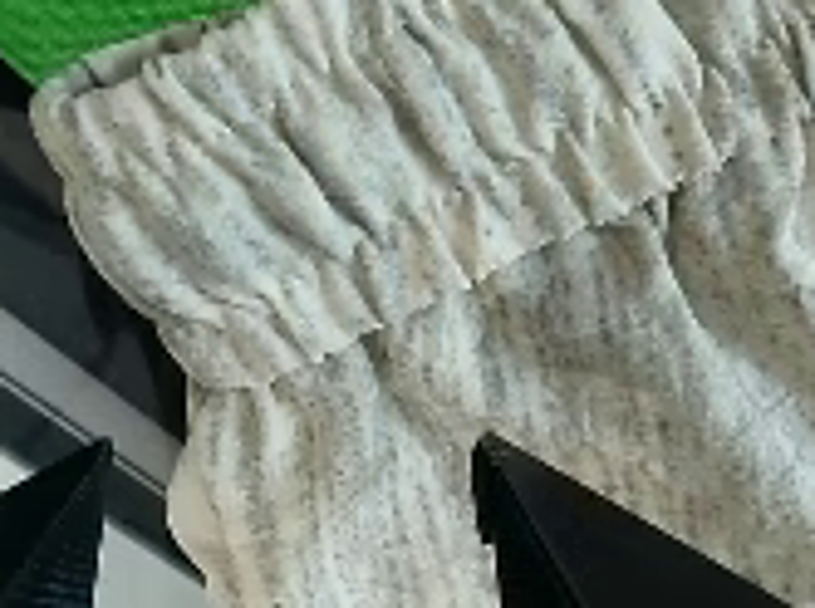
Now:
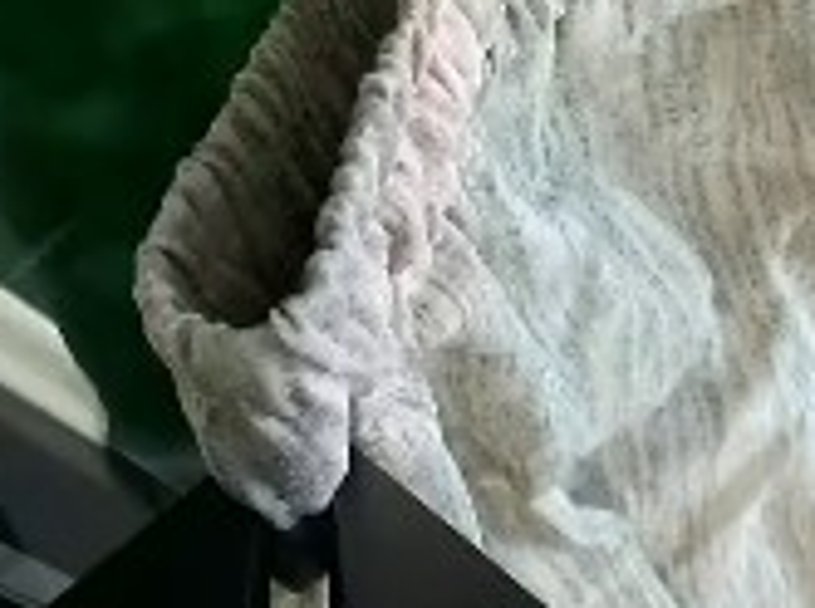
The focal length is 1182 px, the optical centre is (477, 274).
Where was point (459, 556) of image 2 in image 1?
on the gripper
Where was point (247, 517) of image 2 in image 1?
on the gripper
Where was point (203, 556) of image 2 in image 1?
on the gripper
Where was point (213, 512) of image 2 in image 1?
on the gripper
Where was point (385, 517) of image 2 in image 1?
on the gripper
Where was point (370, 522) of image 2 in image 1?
on the gripper
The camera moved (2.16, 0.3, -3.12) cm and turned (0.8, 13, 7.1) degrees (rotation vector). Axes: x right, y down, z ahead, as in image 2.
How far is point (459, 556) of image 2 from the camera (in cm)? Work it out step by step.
Match in image 1: it moves with the camera, so can't triangulate
Depth ≈ 12.4 cm
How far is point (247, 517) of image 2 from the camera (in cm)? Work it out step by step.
Match in image 1: it moves with the camera, so can't triangulate
Depth ≈ 13.0 cm
